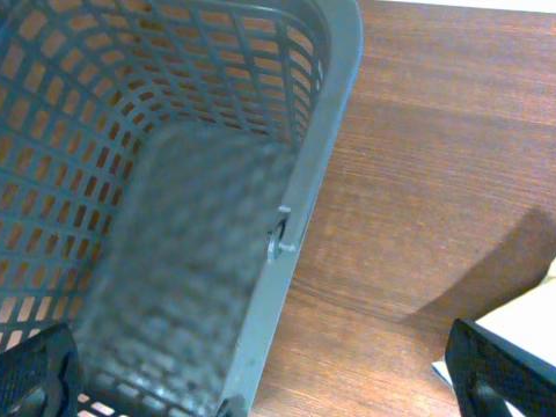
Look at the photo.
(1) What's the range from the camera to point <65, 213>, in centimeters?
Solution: 41.5 centimeters
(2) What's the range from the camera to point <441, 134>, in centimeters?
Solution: 47.4 centimeters
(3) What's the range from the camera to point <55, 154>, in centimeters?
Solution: 36.9 centimeters
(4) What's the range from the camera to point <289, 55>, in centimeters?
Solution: 29.7 centimeters
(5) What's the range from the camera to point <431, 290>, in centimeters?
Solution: 43.8 centimeters
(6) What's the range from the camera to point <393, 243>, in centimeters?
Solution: 45.6 centimeters
